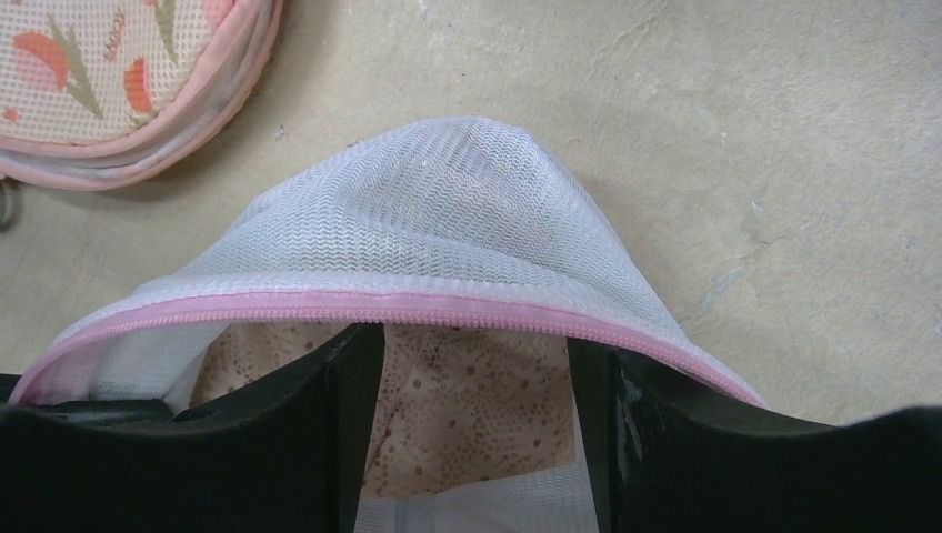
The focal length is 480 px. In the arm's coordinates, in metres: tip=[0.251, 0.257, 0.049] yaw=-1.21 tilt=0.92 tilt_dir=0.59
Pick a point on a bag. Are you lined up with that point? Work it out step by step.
Bag: pixel (129, 72)
Where the gripper would land if it went straight down: (506, 312)
Gap right in the picture ≈ -0.148 m
Gap up in the picture ≈ 0.096 m
Picture right, in the arm's axes = (cos(yaw), sin(yaw)) = (cos(-1.21), sin(-1.21)) = (0.353, -0.936)
Picture up, in the arm's axes = (-sin(yaw), cos(yaw)) = (0.936, 0.353)
Move = gap right × picture right + gap up × picture up = -0.148 × (0.353, -0.936) + 0.096 × (0.936, 0.353) = (0.038, 0.172) m
New position = tip + move = (0.251, 0.257) + (0.038, 0.172) = (0.289, 0.429) m
Length of the move = √(0.038² + 0.172²) = 0.176 m
Lined up (within 0.02 m)? 0.176 ≥ 0.02, so no
